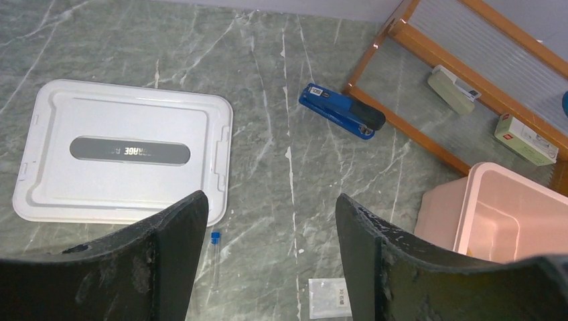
Starting from the centre of the picture, which direction leads toward the pink tub at (493, 217), right or left?
right
Where would you grab the white lid, its right or left side, to pull it in toward the middle of the image?
right
Which way in the image should the white lid be dragged so it ends up nearer the small blue cap at (216, 234), left or right?
right
To bring the small blue cap at (216, 234) into the middle of the view after focusing on the white packet at (330, 305), should I tell the operator to pan left or right?
left
